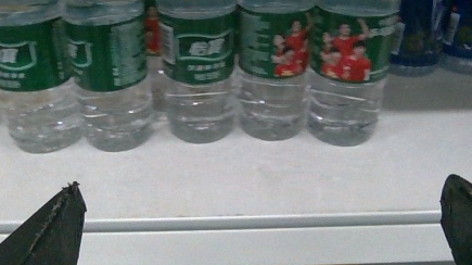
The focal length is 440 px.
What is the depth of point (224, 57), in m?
0.347
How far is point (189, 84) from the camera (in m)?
0.352
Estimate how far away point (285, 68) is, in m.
0.349
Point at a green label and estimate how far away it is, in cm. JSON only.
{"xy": [28, 60], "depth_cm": 33.1}
